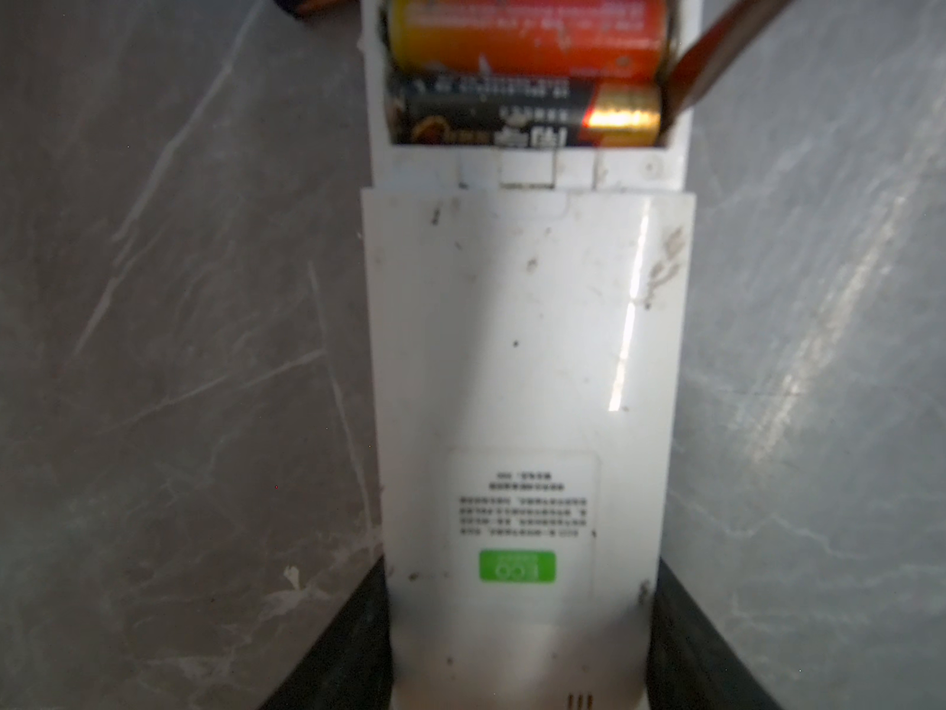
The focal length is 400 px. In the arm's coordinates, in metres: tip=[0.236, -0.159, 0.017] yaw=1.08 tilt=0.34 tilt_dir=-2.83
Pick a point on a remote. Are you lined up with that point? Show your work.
Remote: at (519, 338)
Spot straight below the gripper: (517, 578)
Offset right in the image: about 0.004 m
Offset up in the image: about 0.056 m
Image right, in the arm's axes = (cos(yaw), sin(yaw)) = (cos(1.08), sin(1.08)) = (0.471, 0.882)
Image up, in the arm's axes = (-sin(yaw), cos(yaw)) = (-0.882, 0.471)
Move = offset right * image right + offset up * image up = 0.004 * (0.471, 0.882) + 0.056 * (-0.882, 0.471) = (-0.048, 0.030) m
Goal = tip + move = (0.236, -0.159) + (-0.048, 0.030) = (0.188, -0.129) m
Distance to move = sqrt((-0.048)^2 + 0.030^2) = 0.057 m
Lined up (within 0.02 m)? 0.057 >= 0.02, so no
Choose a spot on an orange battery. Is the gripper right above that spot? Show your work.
Orange battery: at (528, 37)
Spot straight below the gripper: (517, 578)
Offset right in the image: about 0.005 m
Offset up in the image: about 0.100 m
Image right, in the arm's axes = (cos(yaw), sin(yaw)) = (cos(1.08), sin(1.08)) = (0.471, 0.882)
Image up, in the arm's axes = (-sin(yaw), cos(yaw)) = (-0.882, 0.471)
Move = offset right * image right + offset up * image up = 0.005 * (0.471, 0.882) + 0.100 * (-0.882, 0.471) = (-0.086, 0.052) m
Goal = tip + move = (0.236, -0.159) + (-0.086, 0.052) = (0.150, -0.107) m
Distance to move = sqrt((-0.086)^2 + 0.052^2) = 0.100 m
Lined up (within 0.02 m)? 0.100 >= 0.02, so no
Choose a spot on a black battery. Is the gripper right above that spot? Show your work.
Black battery: at (508, 117)
Spot straight below the gripper: (517, 578)
Offset right in the image: about 0.002 m
Offset up in the image: about 0.090 m
Image right, in the arm's axes = (cos(yaw), sin(yaw)) = (cos(1.08), sin(1.08)) = (0.471, 0.882)
Image up, in the arm's axes = (-sin(yaw), cos(yaw)) = (-0.882, 0.471)
Move = offset right * image right + offset up * image up = 0.002 * (0.471, 0.882) + 0.090 * (-0.882, 0.471) = (-0.078, 0.044) m
Goal = tip + move = (0.236, -0.159) + (-0.078, 0.044) = (0.158, -0.115) m
Distance to move = sqrt((-0.078)^2 + 0.044^2) = 0.090 m
Lined up (within 0.02 m)? 0.090 >= 0.02, so no
